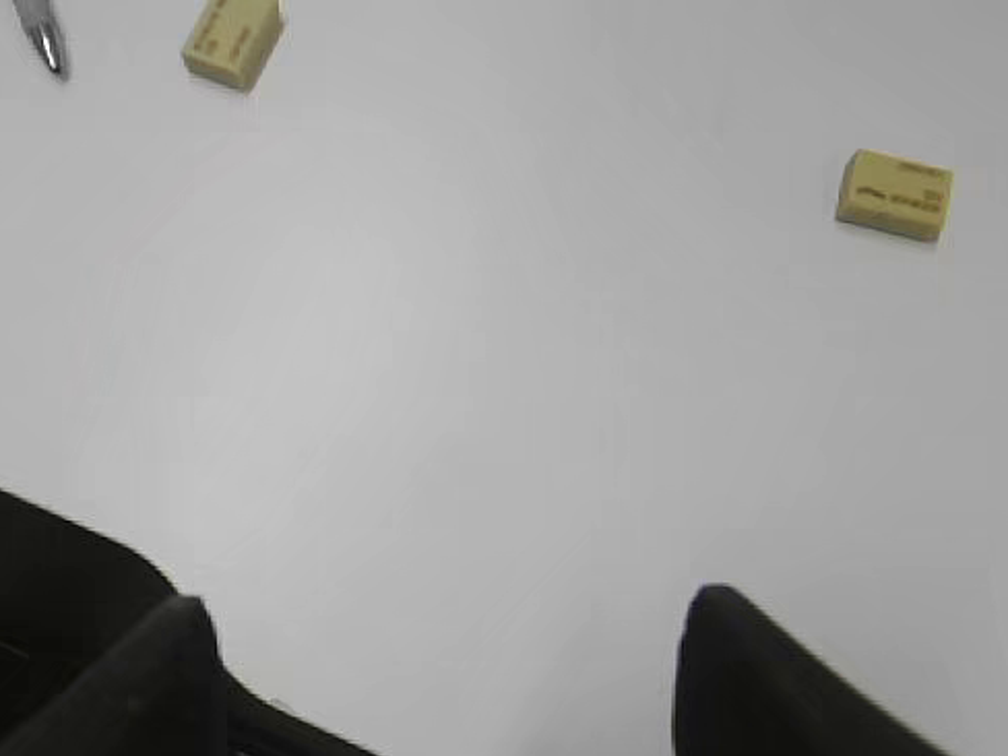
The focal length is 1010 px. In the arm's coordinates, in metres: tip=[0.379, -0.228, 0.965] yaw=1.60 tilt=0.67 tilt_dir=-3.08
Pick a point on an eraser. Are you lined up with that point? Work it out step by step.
Eraser: at (893, 195)
Going straight down, the gripper lands at: (457, 690)
Error right in the picture ≈ 0.141 m
Error up in the picture ≈ 0.153 m
Picture right, in the arm's axes = (cos(yaw), sin(yaw)) = (cos(1.60), sin(1.60)) = (-0.029, 1.000)
Picture up, in the arm's axes = (-sin(yaw), cos(yaw)) = (-1.000, -0.029)
Move = error right * picture right + error up * picture up = 0.141 * (-0.029, 1.000) + 0.153 * (-1.000, -0.029) = (-0.157, 0.137) m
Goal = tip + move = (0.379, -0.228) + (-0.157, 0.137) = (0.222, -0.091) m
Length of the move = sqrt((-0.157)^2 + 0.137^2) = 0.208 m
Lined up (within 0.02 m)? 0.208 >= 0.02, so no
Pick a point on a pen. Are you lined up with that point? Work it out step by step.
Pen: at (52, 50)
Going straight down, the gripper lands at: (457, 690)
Error right in the picture ≈ -0.133 m
Error up in the picture ≈ 0.212 m
Picture right, in the arm's axes = (cos(yaw), sin(yaw)) = (cos(1.60), sin(1.60)) = (-0.029, 1.000)
Picture up, in the arm's axes = (-sin(yaw), cos(yaw)) = (-1.000, -0.029)
Move = error right * picture right + error up * picture up = -0.133 * (-0.029, 1.000) + 0.212 * (-1.000, -0.029) = (-0.208, -0.139) m
Goal = tip + move = (0.379, -0.228) + (-0.208, -0.139) = (0.171, -0.367) m
Length of the move = sqrt((-0.208)^2 + (-0.139)^2) = 0.250 m
Lined up (within 0.02 m)? 0.250 >= 0.02, so no
